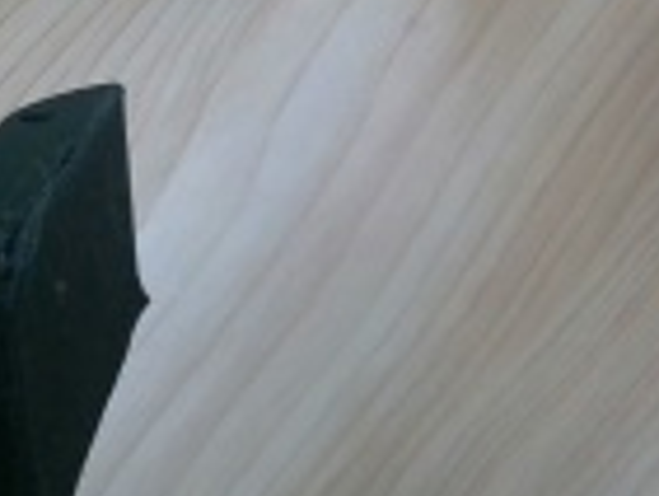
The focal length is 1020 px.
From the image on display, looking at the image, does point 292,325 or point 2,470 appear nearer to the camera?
point 2,470

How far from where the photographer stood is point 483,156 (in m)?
0.206

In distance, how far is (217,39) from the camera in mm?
222

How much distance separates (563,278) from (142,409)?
0.268ft

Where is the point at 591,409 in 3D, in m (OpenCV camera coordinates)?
(0.047, 0.029, 0.181)

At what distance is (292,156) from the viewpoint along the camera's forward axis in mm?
208

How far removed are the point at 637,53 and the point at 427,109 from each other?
0.158 feet

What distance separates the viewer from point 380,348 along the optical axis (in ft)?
0.617

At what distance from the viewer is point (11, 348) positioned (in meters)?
0.071

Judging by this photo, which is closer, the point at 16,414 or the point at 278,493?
the point at 16,414

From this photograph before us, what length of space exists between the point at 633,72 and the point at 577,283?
5.2 centimetres

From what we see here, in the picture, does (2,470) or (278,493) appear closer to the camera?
(2,470)

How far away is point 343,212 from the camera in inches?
7.92

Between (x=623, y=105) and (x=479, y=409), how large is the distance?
0.074 metres

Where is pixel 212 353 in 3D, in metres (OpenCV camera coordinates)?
(-0.021, 0.019, 0.189)

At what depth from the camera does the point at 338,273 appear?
0.640 ft

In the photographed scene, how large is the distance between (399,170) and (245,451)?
64 mm

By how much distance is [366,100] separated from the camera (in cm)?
21.3

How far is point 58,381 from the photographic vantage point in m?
0.080

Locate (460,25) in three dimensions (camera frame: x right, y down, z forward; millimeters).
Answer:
(29, -49, 221)

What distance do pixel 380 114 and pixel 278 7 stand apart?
37mm
